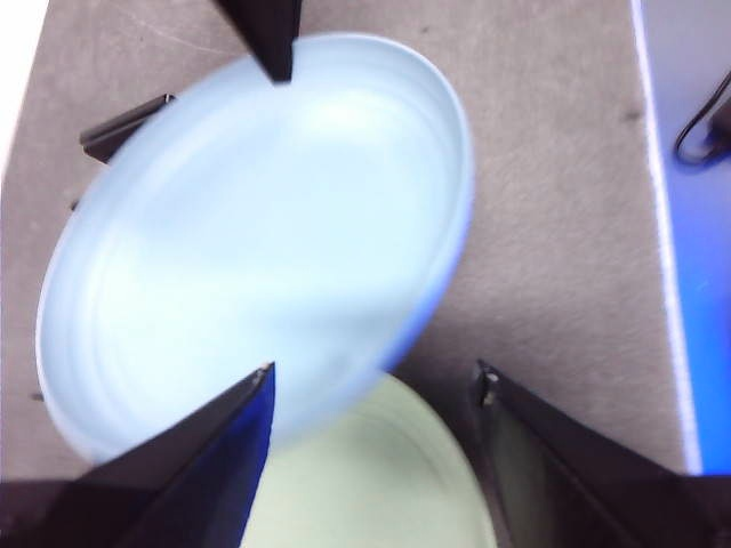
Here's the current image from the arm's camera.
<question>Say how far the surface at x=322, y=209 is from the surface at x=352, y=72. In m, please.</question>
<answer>Just about 0.066 metres.</answer>
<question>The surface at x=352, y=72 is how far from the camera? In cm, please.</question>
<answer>Its depth is about 24.5 centimetres.</answer>
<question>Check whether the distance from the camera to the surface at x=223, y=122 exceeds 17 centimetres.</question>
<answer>Yep.</answer>
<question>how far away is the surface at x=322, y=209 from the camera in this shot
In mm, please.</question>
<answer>Roughly 247 millimetres.</answer>
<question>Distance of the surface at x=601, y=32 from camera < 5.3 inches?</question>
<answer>Nope.</answer>
